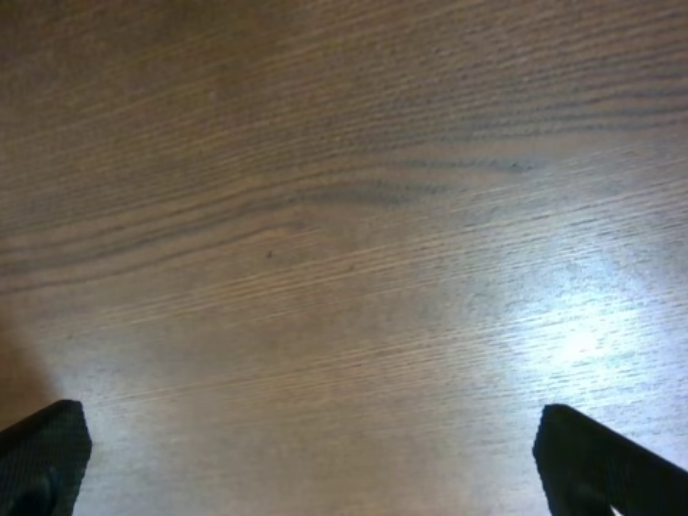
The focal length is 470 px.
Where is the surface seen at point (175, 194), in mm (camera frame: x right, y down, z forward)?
(-74, -28, 198)

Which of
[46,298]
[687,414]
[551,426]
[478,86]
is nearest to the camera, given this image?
[551,426]

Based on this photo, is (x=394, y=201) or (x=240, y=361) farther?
(x=240, y=361)

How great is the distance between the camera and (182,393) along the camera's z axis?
242 millimetres

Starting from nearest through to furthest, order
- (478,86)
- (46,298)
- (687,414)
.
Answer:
(478,86), (46,298), (687,414)

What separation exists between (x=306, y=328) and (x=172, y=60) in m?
0.131

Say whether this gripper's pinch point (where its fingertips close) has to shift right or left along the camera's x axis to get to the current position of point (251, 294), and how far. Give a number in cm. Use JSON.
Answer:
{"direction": "left", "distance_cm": 3.7}

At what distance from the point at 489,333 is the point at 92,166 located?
0.195m

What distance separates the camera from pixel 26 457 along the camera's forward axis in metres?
0.072

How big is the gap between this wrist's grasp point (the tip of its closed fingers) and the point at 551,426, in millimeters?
47

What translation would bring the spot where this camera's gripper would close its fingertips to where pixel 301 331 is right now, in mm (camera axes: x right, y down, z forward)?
(-14, 1, 131)

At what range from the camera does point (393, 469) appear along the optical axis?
0.260 meters

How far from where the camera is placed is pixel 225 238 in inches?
8.13

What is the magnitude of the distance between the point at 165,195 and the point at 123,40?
0.063m

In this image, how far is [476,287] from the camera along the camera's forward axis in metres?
0.215

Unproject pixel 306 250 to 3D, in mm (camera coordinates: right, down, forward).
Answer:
(-17, -4, 208)

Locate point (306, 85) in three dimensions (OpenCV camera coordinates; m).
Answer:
(-0.015, -0.068, 0.181)

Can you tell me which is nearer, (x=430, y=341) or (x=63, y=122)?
(x=63, y=122)

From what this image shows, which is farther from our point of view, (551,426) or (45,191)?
(45,191)

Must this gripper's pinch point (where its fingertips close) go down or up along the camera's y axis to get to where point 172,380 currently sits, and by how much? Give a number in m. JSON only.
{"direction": "down", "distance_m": 0.030}

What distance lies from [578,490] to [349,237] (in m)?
0.137

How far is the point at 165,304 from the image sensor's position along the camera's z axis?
0.220m

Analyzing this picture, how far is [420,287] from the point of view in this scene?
215mm

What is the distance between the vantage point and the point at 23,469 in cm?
7.1

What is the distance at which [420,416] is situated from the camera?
245mm

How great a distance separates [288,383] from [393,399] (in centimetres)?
5.4

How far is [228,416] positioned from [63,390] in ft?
0.300
